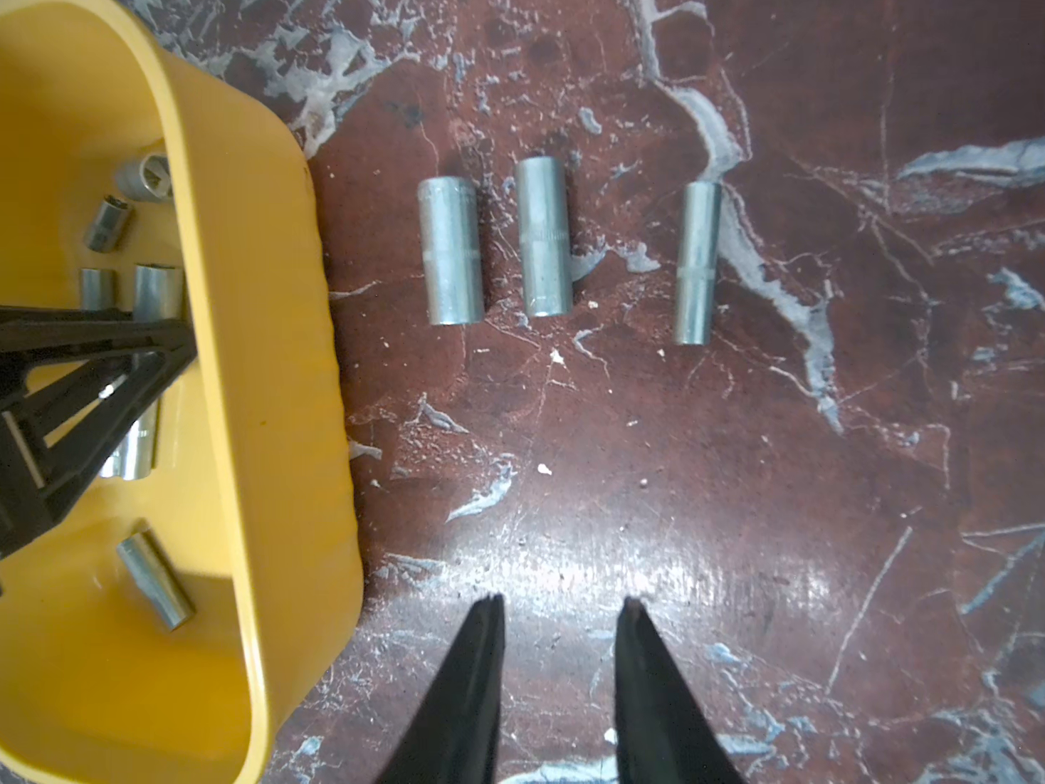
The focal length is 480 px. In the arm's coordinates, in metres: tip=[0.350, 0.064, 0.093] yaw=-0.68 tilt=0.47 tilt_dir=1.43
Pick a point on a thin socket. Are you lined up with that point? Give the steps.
Thin socket: at (544, 221)
Going straight down, the gripper lands at: (615, 484)
Offset right in the image ≈ -0.022 m
Offset up in the image ≈ 0.085 m
Image right, in the arm's axes = (cos(yaw), sin(yaw)) = (cos(-0.68), sin(-0.68)) = (0.778, -0.629)
Image up, in the arm's axes = (-sin(yaw), cos(yaw)) = (0.629, 0.778)
Move = offset right × image right + offset up × image up = -0.022 × (0.778, -0.629) + 0.085 × (0.629, 0.778) = (0.036, 0.080) m
Target = tip + move = (0.350, 0.064) + (0.036, 0.080) = (0.386, 0.144) m
Distance to move = √(0.036² + 0.080²) = 0.088 m
Lined up (within 0.02 m)? 0.088 ≥ 0.02, so no
